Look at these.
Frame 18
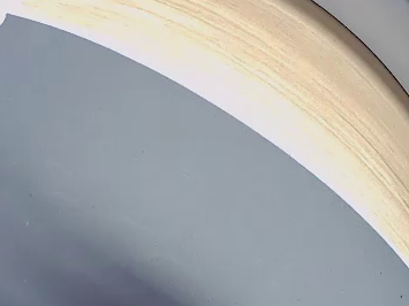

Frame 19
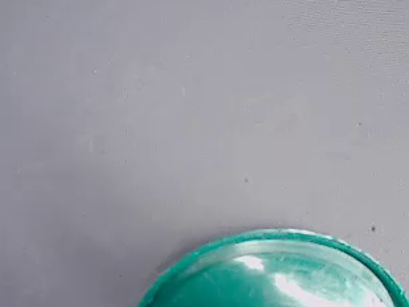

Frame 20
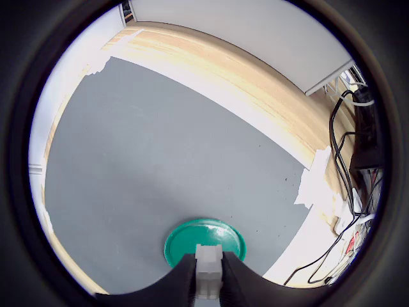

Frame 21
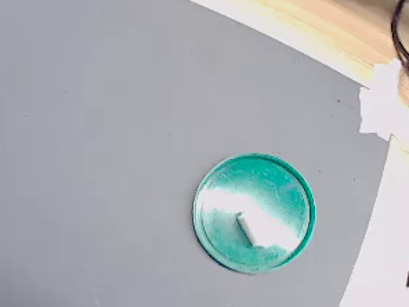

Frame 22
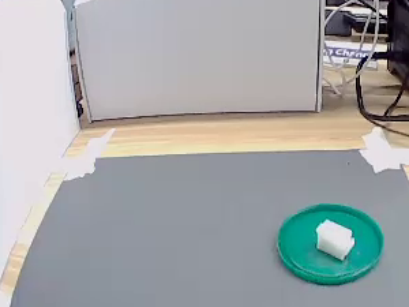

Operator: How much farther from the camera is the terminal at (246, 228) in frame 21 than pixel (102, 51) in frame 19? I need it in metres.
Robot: 0.153
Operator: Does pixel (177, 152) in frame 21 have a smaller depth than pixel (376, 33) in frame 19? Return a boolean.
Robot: False
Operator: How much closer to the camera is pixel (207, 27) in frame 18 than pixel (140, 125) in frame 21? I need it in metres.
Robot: 0.152
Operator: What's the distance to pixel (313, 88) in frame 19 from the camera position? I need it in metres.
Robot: 0.102
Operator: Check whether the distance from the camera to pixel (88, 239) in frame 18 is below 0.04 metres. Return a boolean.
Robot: False
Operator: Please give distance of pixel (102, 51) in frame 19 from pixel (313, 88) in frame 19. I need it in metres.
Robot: 0.068
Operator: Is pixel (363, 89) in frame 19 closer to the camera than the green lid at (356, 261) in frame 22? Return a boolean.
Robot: True
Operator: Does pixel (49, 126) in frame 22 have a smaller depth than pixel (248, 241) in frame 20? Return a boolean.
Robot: False
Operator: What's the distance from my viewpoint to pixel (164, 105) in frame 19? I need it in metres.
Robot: 0.105
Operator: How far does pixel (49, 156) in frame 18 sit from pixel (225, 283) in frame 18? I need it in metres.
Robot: 0.077
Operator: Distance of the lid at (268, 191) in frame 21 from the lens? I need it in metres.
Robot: 0.276
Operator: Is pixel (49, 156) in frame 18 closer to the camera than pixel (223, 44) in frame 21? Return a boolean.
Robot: True
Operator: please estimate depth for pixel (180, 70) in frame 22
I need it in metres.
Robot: 0.491
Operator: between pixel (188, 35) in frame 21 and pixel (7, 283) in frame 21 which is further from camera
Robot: pixel (188, 35) in frame 21
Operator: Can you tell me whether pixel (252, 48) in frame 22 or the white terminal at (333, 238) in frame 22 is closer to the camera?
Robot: white terminal at (333, 238) in frame 22
